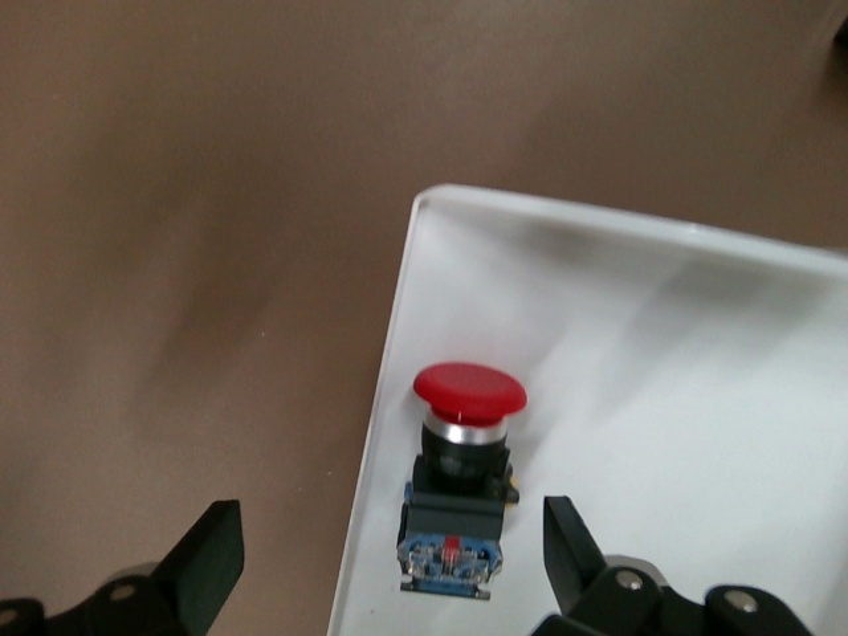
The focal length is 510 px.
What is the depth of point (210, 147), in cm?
32.4
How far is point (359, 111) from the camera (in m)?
0.32
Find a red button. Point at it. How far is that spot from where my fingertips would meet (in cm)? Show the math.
Where the fingertips would meet: at (393, 506), depth ≈ 16.4 cm
Red button: at (469, 394), depth ≈ 17.5 cm
Forward = object depth - fingertip depth = 17.5 - 16.4 = 1.1 cm
Right of the fingertips ≈ 2.5 cm
Down from the fingertips ≈ -3.5 cm
Total distance = sqrt(forward^2 + right^2 + down^2) = sqrt(1.1^2 + 2.5^2 + (-3.5)^2) = 4.4 cm
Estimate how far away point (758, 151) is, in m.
0.32
